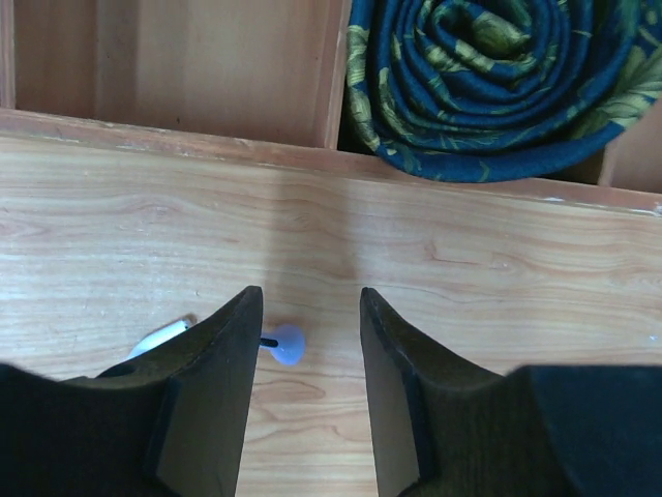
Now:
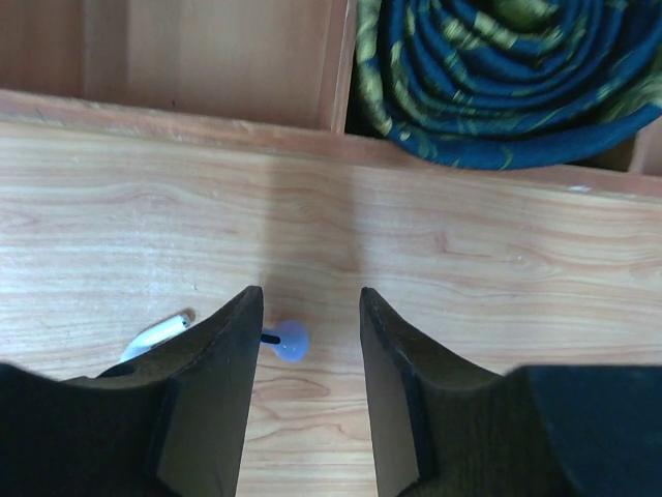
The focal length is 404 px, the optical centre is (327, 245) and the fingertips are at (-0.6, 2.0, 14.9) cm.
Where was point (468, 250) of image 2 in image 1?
[456, 257]
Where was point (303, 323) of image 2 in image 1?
[300, 328]
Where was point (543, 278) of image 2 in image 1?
[527, 284]
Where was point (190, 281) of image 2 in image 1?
[192, 287]
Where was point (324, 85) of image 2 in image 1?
[318, 104]
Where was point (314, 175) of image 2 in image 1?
[310, 187]
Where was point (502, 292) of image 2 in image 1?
[489, 298]
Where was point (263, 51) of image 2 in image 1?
[261, 73]
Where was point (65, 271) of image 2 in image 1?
[74, 278]
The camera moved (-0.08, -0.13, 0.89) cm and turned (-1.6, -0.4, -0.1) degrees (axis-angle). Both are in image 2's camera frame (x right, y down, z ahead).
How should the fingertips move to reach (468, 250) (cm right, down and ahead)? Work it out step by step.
Same point in image 1: (456, 257)
Lens distortion: small, but there's too little parallax to triangulate reliably
Depth ≈ 16.3 cm
Right of the camera = (x − centre x) × depth / focal length = (468 − 327) × 16.3 / 404 = 5.7 cm
Down from the camera = (y − centre y) × depth / focal length = (250 − 245) × 16.3 / 404 = 0.2 cm
From the fingertips = (right, down, depth) − fingertips = (5.7, 0.2, 16.3) − (-0.6, 2.0, 14.9) = (6.3, -1.8, 1.4) cm
Between the fingers? no
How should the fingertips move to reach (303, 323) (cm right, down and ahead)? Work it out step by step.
Same point in image 1: (300, 328)
Lens distortion: small
Without the rotation = (300, 328) rotated by (1.6, 0.4, 0.1) degrees = (303, 316)
Parallax in y = 316 − 323 = -7 px, too small to triangulate
Depth ≈ 16.2 cm
Right of the camera = (x − centre x) × depth / focal length = (303 − 327) × 16.2 / 404 = -1.0 cm
Down from the camera = (y − centre y) × depth / focal length = (323 − 245) × 16.2 / 404 = 3.1 cm
From the fingertips = (right, down, depth) − fingertips = (-1.0, 3.1, 16.2) − (-0.6, 2.0, 14.9) = (-0.4, 1.1, 1.3) cm
Between the fingers? maybe
